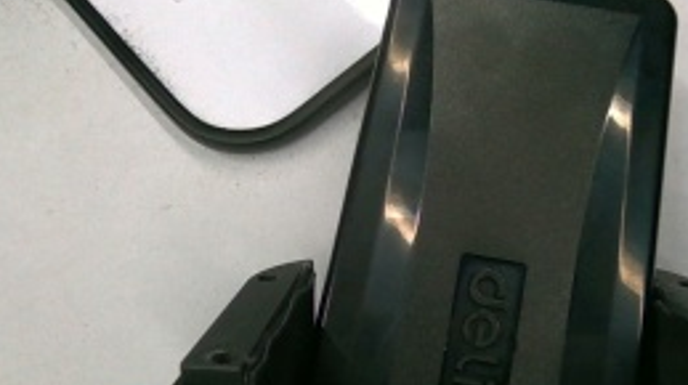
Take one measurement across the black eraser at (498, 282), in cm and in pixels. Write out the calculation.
Physical size ≈ 4.2 cm
Endpoints: (332, 262), (646, 300)
Size in the image = sqrt((646 - 332)^2 + (300 - 262)^2) = 316 px
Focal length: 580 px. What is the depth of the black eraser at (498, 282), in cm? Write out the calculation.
Distance = focal length * physical size / size in the image = 580 * 4.2 / 316 = 7.7 cm
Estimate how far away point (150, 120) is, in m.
0.12
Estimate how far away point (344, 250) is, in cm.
7.9
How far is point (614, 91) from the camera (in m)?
0.08
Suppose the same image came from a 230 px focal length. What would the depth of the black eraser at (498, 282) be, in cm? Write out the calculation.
Distance = focal length * physical size / size in the image = 230 * 4.2 / 316 = 3.1 cm
